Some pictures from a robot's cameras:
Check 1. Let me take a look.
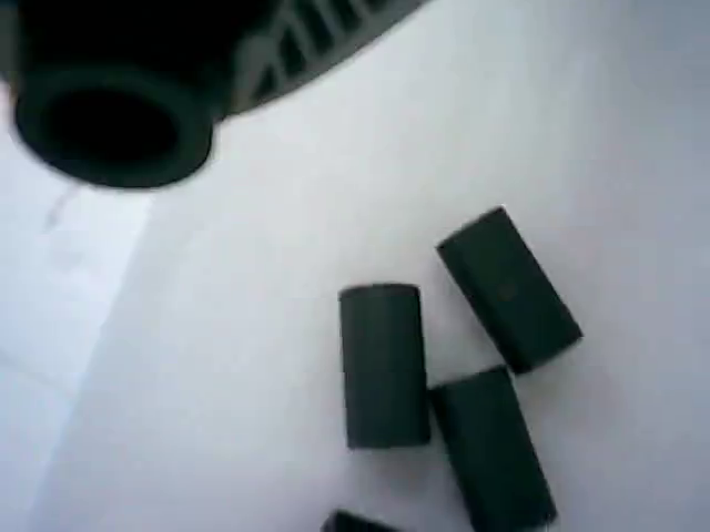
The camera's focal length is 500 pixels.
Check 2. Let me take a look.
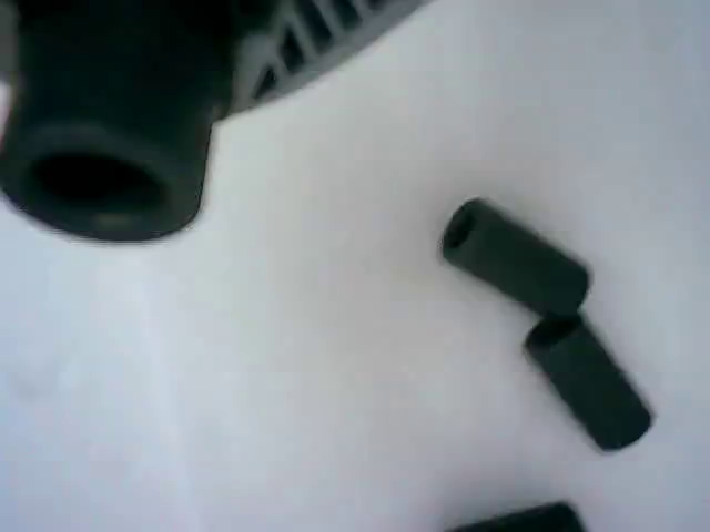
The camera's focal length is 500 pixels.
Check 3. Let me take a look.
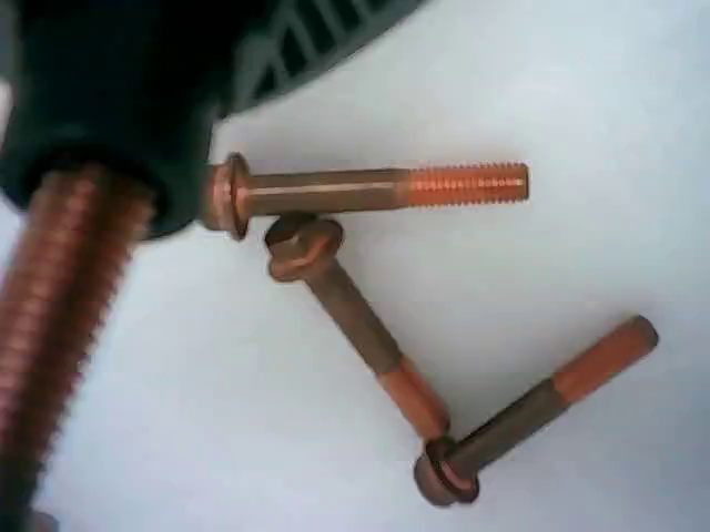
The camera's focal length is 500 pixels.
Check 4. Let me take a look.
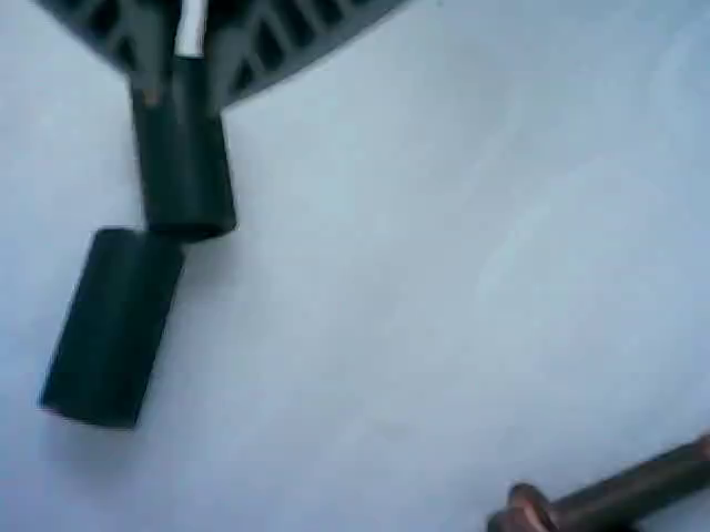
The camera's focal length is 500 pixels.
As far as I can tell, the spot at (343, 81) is 227 mm from the camera.
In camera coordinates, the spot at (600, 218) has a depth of 242 mm.
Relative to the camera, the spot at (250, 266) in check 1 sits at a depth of 263 mm.
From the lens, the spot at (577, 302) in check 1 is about 276 mm away.
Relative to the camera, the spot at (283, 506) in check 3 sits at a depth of 207 mm.
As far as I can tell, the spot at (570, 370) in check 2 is 234 mm from the camera.
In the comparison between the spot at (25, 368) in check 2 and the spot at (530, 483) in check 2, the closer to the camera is the spot at (530, 483) in check 2.
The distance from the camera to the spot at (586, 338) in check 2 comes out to 234 mm.
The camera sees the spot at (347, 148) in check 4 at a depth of 235 mm.
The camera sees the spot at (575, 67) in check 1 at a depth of 261 mm.
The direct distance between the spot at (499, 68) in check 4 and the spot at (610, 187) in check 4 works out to 77 mm.
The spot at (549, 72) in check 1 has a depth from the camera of 260 mm.
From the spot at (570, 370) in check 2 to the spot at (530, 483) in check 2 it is 59 mm.
